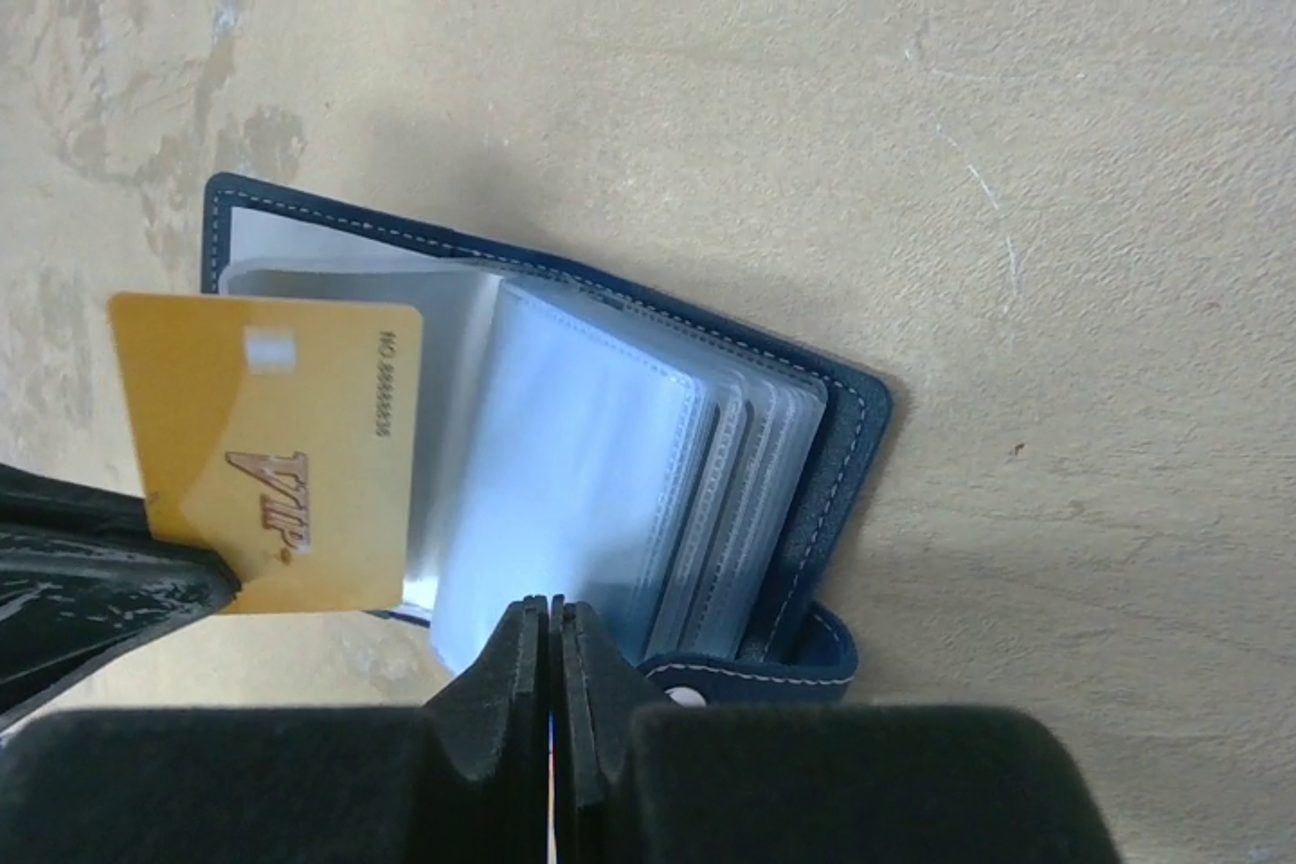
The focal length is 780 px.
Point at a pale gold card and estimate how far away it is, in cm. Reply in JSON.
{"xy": [270, 382], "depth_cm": 15.0}
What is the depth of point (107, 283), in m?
0.356
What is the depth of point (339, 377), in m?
0.153
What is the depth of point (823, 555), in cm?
13.5
